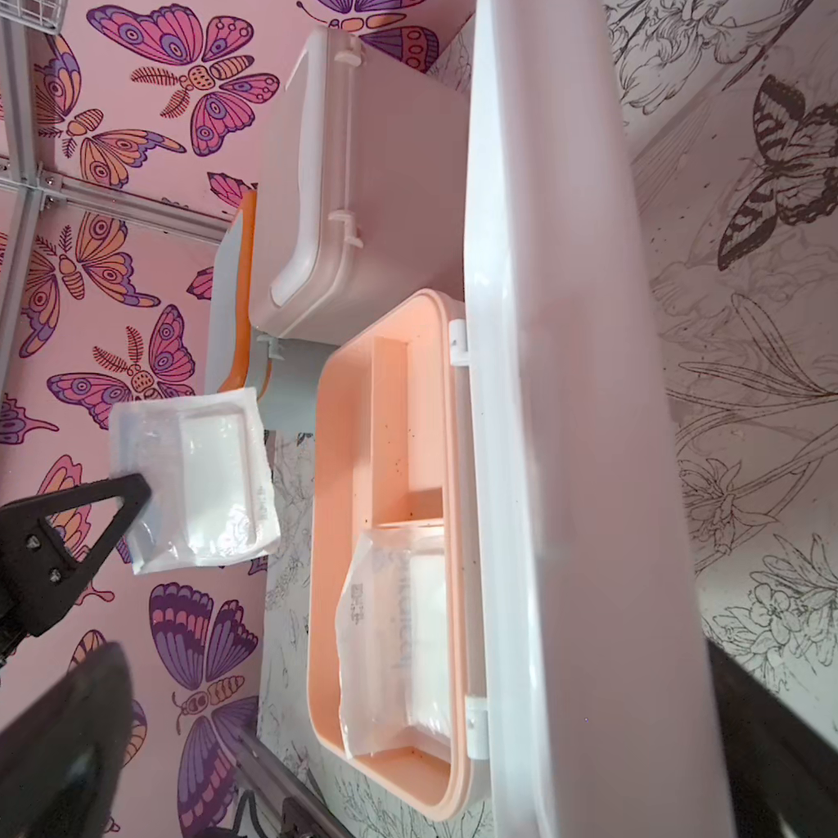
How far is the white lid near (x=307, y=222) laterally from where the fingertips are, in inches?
2.7 in to the left.
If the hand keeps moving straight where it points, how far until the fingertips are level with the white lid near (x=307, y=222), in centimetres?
Roughly 33.1 cm.
